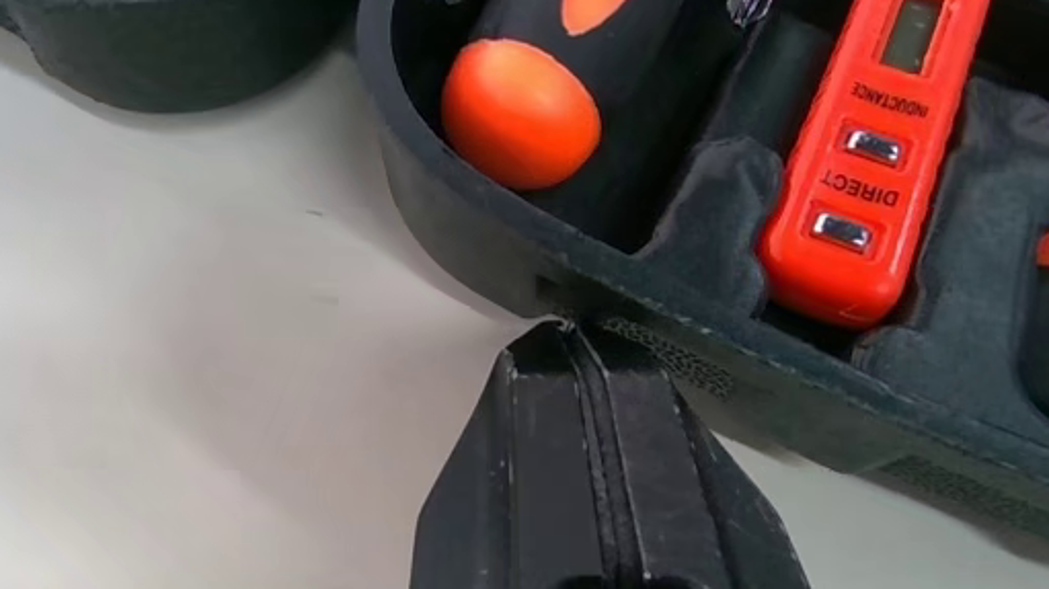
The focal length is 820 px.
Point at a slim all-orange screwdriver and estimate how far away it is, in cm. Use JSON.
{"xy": [871, 122], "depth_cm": 10.3}
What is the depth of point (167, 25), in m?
0.098
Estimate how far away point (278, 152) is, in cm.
11.6
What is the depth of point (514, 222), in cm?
8.7
